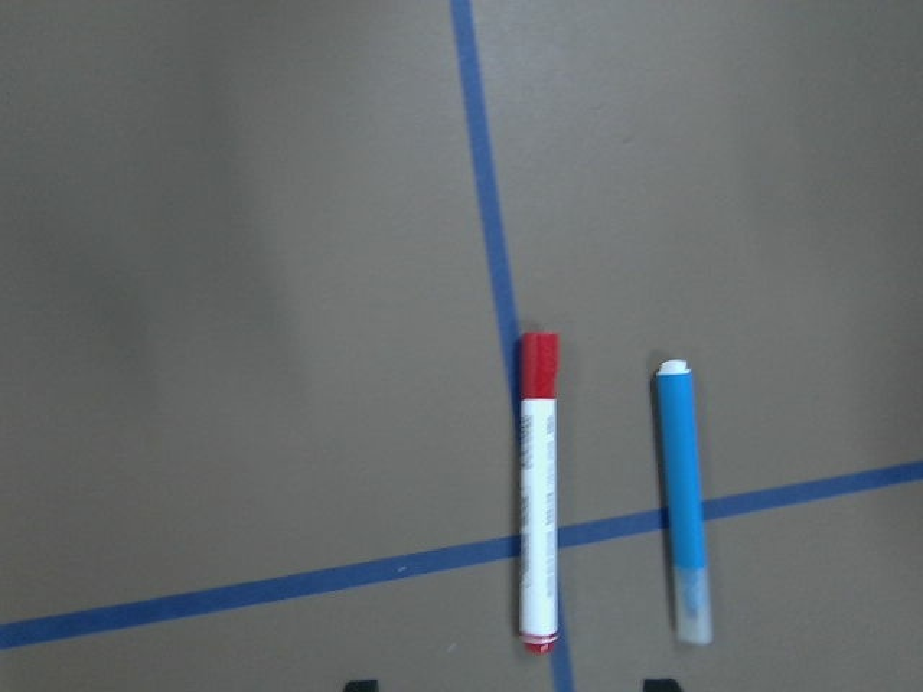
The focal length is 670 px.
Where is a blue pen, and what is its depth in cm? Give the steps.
Position in the image: (674, 375)
Edges: (673, 360), (695, 643)
Size in the image = √((695 - 673)² + (643 - 360)²) = 284 px
Real size ≈ 13.5 cm
Depth = focal length · real size / size in the image = 670 · 13.5 / 284 = 31.8 cm
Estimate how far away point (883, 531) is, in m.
0.35
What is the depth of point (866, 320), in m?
0.35
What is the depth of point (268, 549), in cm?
28.9
